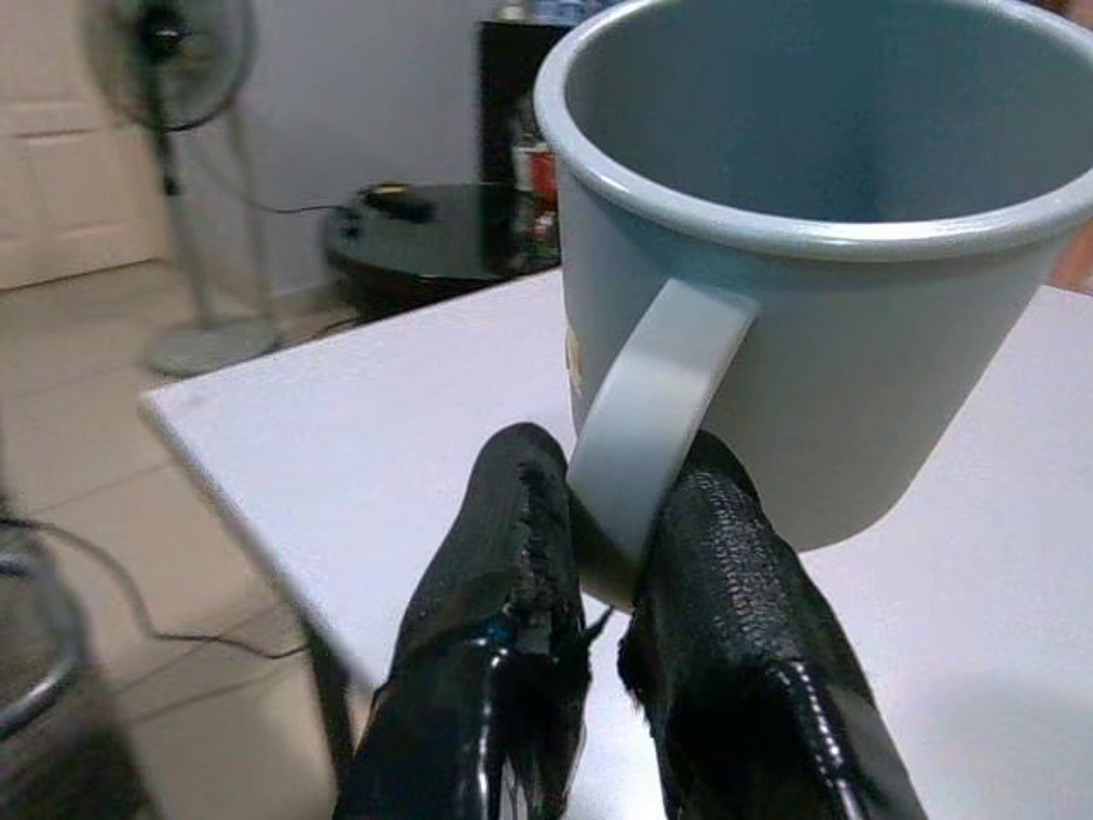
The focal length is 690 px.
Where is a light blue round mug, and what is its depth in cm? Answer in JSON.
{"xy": [822, 197], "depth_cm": 14.6}
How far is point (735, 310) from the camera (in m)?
0.081
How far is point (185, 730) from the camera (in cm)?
84.8
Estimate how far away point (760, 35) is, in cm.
12.7
